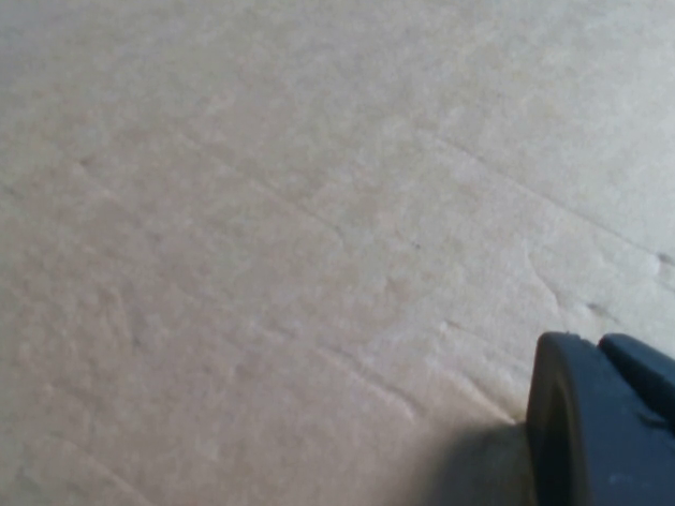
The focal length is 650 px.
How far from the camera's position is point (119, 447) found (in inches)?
5.19

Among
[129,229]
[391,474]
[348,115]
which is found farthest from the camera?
[348,115]

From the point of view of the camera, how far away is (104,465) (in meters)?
0.129

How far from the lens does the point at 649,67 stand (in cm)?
24.7

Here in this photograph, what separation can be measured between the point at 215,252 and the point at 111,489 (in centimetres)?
6.2

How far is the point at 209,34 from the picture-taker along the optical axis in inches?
8.71

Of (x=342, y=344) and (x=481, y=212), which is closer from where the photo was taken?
(x=342, y=344)

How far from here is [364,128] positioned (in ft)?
0.672

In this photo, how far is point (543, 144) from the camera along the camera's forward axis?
8.37 inches

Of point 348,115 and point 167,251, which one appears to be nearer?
point 167,251

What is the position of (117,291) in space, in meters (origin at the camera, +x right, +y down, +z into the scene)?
(-0.052, 0.009, 0.154)

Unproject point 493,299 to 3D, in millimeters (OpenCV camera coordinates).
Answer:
(41, 12, 171)

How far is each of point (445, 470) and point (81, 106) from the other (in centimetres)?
14.2

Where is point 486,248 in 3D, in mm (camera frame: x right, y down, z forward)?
(41, -1, 182)

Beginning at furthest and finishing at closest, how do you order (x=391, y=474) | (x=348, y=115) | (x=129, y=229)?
(x=348, y=115)
(x=129, y=229)
(x=391, y=474)

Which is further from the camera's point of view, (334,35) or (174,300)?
(334,35)

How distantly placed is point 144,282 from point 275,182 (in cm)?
4.8

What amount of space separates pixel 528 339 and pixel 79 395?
10.6 cm

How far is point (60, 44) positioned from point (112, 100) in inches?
1.21

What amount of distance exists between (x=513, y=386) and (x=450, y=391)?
1.6 centimetres

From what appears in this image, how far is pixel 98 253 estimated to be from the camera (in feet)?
0.525

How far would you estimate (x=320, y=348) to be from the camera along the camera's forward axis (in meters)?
0.153

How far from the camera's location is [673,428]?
0.290ft
